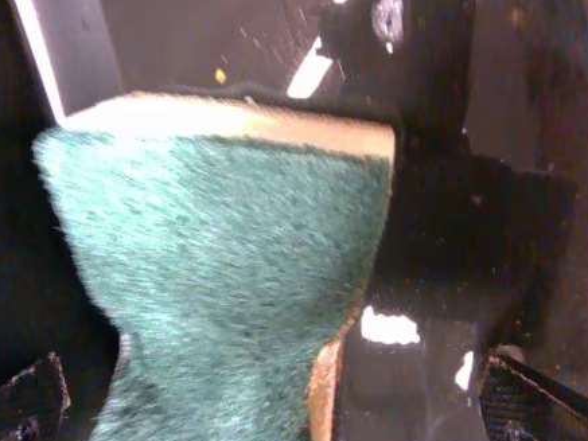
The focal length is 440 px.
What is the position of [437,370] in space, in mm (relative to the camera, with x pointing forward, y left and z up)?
(108, -35, -36)

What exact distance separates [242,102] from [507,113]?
52 millimetres

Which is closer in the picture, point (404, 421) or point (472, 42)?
point (472, 42)

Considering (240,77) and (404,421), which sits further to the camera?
(404,421)

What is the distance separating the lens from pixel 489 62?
0.082 meters

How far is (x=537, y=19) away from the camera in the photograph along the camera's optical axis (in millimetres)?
78

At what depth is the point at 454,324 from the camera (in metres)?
0.102

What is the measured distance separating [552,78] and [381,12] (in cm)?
3.3

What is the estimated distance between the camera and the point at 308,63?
87 mm

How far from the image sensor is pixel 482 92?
0.083m

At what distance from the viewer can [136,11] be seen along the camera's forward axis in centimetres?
8.8

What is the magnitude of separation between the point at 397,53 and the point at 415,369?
0.073 meters

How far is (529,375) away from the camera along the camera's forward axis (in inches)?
3.25

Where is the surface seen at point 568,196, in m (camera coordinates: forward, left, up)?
(0.088, -0.054, 0.005)

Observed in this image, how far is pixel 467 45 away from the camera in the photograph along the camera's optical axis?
81mm

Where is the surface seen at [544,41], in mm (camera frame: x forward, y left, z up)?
(79, -44, 32)

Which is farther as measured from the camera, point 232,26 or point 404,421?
point 404,421

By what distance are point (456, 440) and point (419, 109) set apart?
0.085 meters

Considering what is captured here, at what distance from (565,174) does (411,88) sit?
3.4 centimetres

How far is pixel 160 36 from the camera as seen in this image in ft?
0.293
